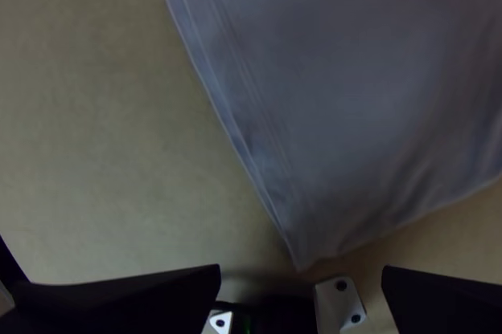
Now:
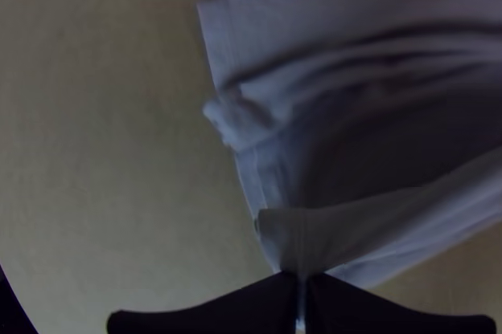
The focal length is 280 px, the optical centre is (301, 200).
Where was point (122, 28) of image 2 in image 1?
out of view
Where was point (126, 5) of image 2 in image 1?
out of view
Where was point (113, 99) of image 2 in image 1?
out of view
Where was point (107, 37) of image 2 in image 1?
out of view
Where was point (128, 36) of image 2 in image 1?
out of view
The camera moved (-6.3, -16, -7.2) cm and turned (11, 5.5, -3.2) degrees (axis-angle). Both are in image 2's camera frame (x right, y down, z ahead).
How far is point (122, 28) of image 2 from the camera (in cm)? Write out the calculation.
Same point in image 1: out of view, so can't triangulate
Depth ≈ 13.7 cm
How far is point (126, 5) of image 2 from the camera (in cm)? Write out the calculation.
Same point in image 1: out of view, so can't triangulate
Depth ≈ 13.3 cm
